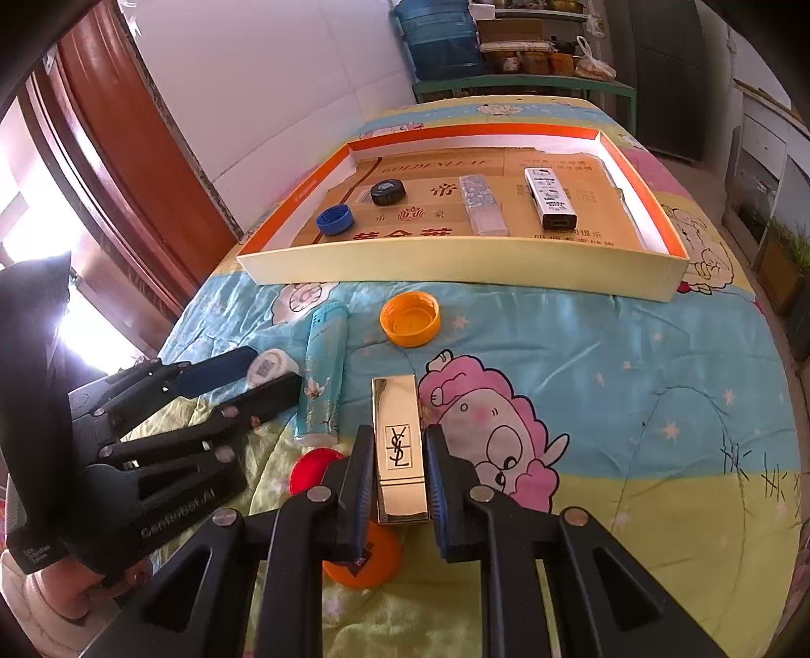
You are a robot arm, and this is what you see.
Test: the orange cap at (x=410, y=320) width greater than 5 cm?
no
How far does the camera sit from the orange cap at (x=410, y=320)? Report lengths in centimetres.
16.2
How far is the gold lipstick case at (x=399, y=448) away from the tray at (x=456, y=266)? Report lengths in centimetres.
10.2
